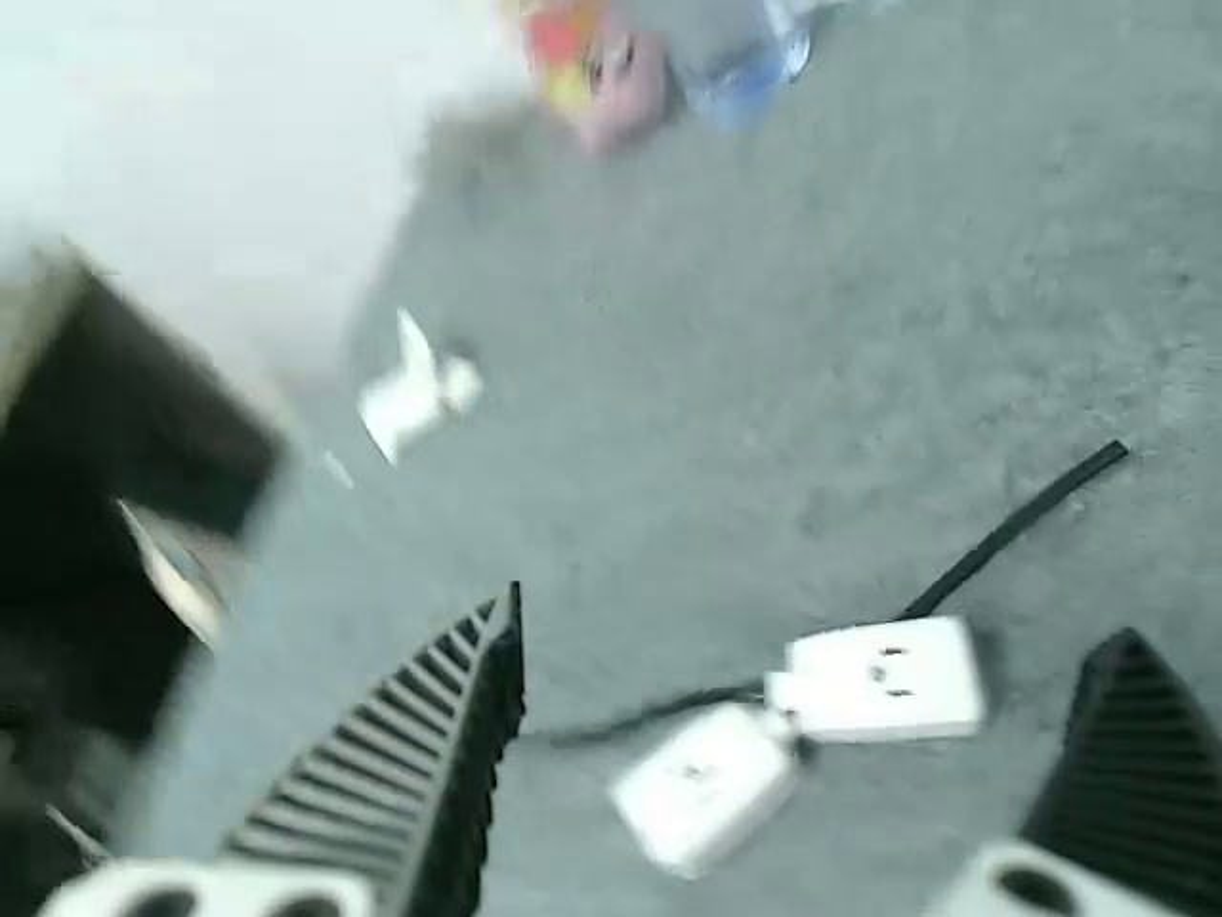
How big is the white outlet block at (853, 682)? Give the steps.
Physical span: about 5.9 cm
Opposite edges: (767, 688), (979, 675)
Span in the image = sqrt((979 - 767)^2 + (688 - 675)^2) = 212 px
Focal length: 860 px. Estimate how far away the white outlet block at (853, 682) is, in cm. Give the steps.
Distance = focal length * physical span / span in the image = 860 * 5.9 / 212 = 23.9 cm
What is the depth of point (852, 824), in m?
0.243
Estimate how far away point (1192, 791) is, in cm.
8.2
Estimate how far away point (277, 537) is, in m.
0.445
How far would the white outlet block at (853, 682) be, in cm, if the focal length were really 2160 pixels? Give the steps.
Distance = focal length * physical span / span in the image = 2160 * 5.9 / 212 = 60.1 cm
